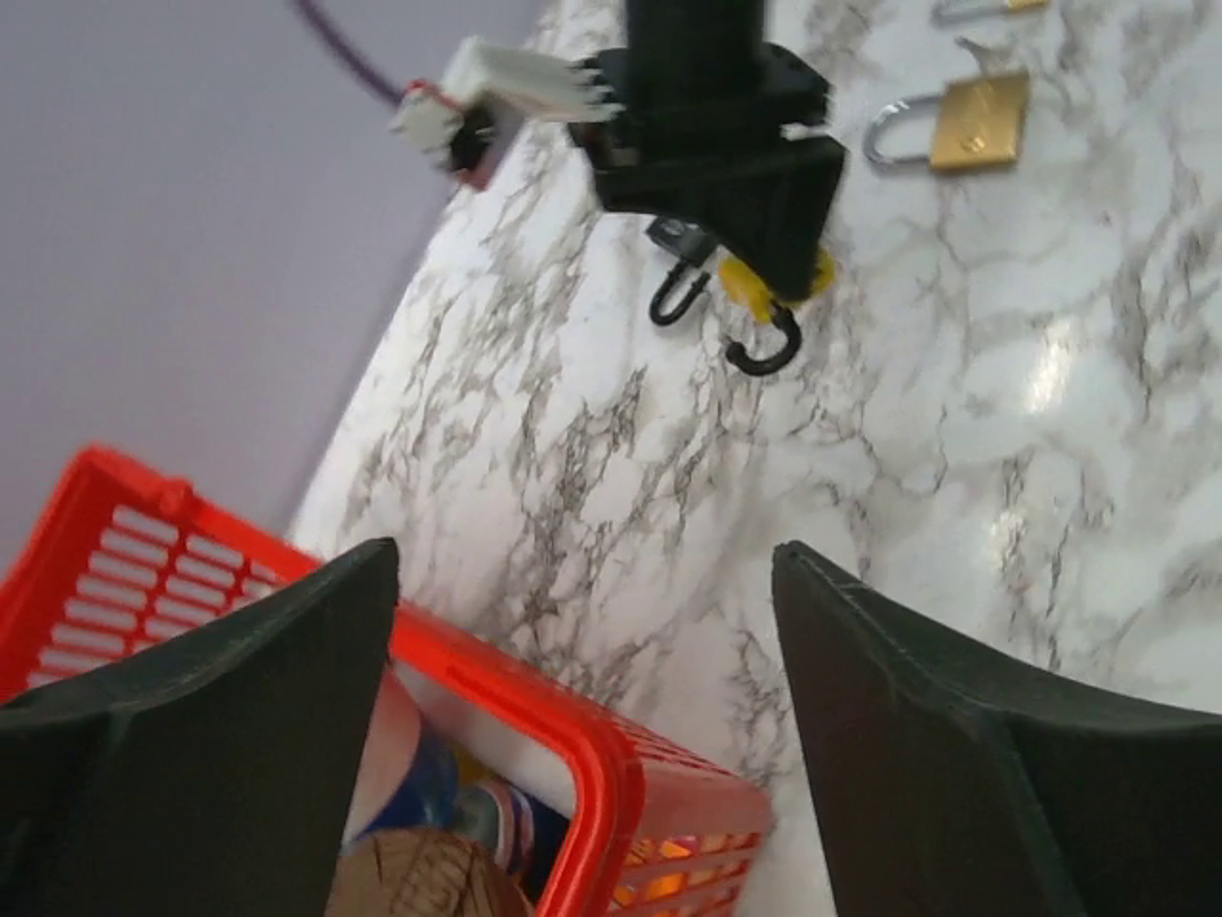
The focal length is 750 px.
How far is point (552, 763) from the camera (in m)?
0.356
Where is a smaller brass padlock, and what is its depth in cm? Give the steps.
Position in the image: (982, 113)
Opposite edges: (866, 138), (1023, 117)
Size in the image = √((1023 − 866)² + (138 − 117)²) = 158 px
Actual size ≈ 10.2 cm
Depth = focal length × actual size ÷ size in the image = 750 × 10.2 ÷ 158 = 48.4 cm
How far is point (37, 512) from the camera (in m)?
0.572
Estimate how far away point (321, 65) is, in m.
0.657
